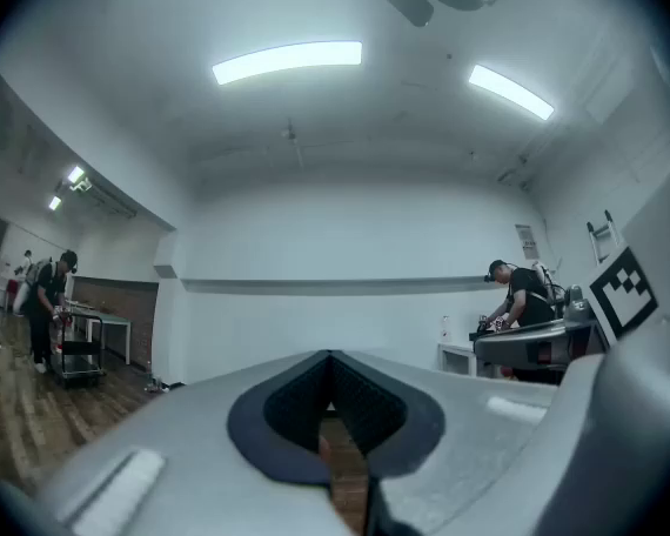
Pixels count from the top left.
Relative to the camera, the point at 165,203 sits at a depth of 155.8 centimetres.
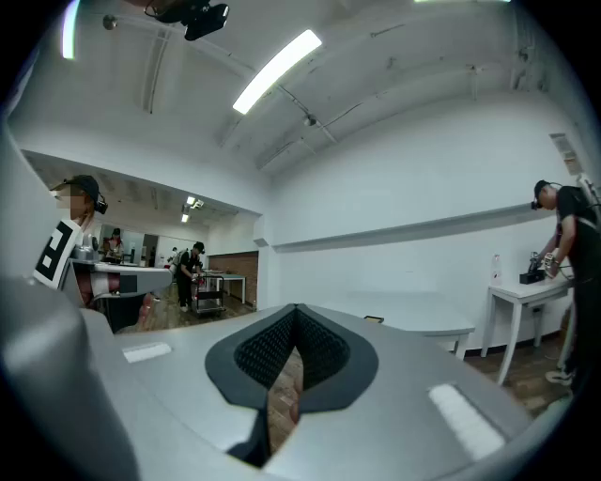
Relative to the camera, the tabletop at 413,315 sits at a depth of 109.0 centimetres.
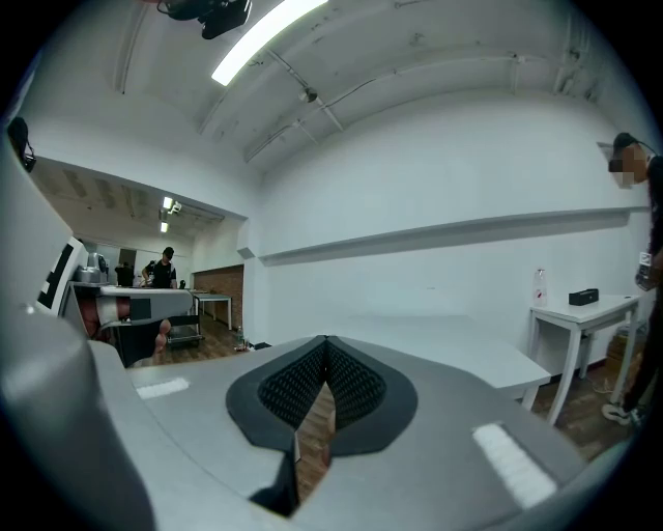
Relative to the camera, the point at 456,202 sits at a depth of 93.6 centimetres.
